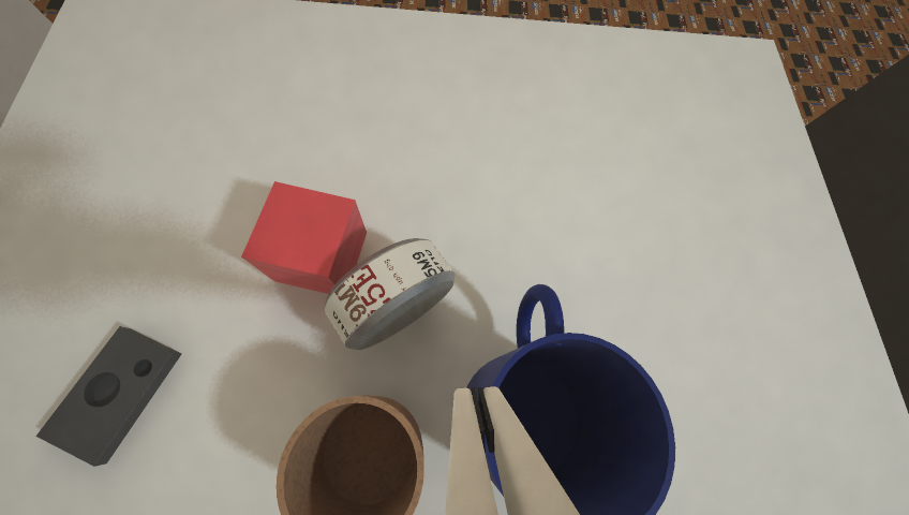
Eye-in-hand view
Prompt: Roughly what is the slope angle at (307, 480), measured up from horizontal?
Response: Approximately 89°.

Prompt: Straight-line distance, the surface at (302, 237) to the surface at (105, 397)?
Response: Approximately 7 inches.

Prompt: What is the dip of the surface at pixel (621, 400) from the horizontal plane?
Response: Approximately 90°.

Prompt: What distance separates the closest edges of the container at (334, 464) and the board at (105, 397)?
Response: Approximately 5 inches.

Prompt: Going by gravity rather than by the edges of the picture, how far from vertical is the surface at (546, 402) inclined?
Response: Approximately 90°.

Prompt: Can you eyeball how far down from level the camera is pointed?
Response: Approximately 70°.

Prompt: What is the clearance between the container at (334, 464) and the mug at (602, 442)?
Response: Approximately 1 inch.

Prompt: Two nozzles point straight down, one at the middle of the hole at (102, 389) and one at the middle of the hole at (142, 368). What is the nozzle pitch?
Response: Approximately 1 inch.

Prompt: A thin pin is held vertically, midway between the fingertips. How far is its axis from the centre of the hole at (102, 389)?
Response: Approximately 9 inches.

